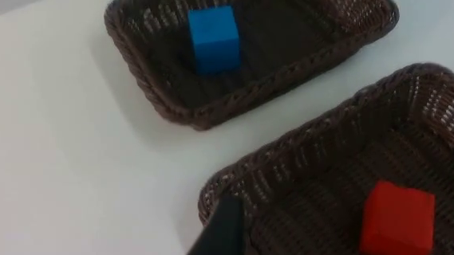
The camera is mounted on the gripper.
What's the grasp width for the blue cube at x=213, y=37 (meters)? 0.050
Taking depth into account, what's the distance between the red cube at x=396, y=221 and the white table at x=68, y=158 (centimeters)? 32.7
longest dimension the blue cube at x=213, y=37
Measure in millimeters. 73
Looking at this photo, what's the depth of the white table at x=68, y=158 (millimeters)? 512
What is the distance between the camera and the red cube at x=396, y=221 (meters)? 0.409
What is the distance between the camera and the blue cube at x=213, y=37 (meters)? 0.517
